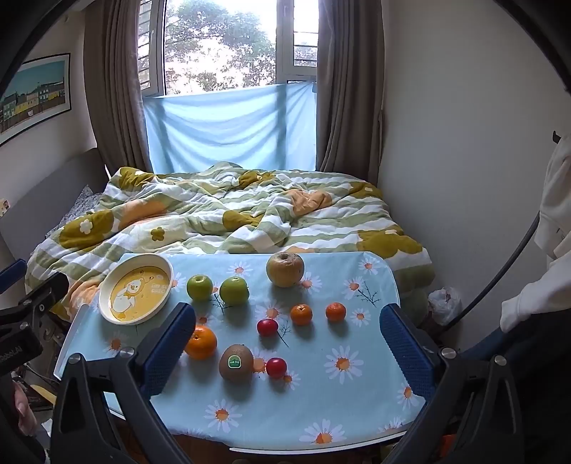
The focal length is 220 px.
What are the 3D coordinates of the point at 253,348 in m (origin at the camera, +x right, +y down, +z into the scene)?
(-0.053, 0.171, 0.328)

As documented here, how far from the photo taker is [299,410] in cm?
24.6

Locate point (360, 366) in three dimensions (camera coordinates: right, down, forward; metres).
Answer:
(0.120, 0.196, 0.297)

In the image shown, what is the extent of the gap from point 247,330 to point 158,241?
2.197ft

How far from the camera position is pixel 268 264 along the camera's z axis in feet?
1.348

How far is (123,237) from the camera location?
76.3cm

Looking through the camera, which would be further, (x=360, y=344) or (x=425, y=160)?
(x=425, y=160)

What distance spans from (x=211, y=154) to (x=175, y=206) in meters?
0.713

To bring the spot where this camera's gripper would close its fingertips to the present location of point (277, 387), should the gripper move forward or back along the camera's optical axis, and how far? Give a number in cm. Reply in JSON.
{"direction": "forward", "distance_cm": 14.6}

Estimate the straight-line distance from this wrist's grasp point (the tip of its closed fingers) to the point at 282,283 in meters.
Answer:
0.277

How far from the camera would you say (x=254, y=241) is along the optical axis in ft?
2.381

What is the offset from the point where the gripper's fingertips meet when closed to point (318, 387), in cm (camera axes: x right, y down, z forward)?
(4.8, 17.8, 14.5)

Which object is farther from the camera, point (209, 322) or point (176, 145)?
point (176, 145)

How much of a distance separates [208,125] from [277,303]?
4.856 ft

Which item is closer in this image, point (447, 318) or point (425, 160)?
point (447, 318)

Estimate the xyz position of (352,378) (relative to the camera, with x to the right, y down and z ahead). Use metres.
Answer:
(0.102, 0.208, 0.282)

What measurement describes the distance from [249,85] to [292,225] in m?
1.125

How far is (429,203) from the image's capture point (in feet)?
2.781

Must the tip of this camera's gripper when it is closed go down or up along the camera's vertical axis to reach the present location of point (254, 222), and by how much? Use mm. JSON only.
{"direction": "up", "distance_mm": 123}

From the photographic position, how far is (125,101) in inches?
37.76

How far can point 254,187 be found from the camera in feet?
3.885

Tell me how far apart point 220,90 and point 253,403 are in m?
1.685

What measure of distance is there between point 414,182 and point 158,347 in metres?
1.186

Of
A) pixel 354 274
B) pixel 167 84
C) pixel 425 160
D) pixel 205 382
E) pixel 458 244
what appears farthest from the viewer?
pixel 167 84

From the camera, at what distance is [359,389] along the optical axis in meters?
0.266

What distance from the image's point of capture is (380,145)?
1248 mm

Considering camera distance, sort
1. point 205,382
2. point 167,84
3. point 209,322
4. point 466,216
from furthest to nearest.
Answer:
point 167,84, point 466,216, point 209,322, point 205,382
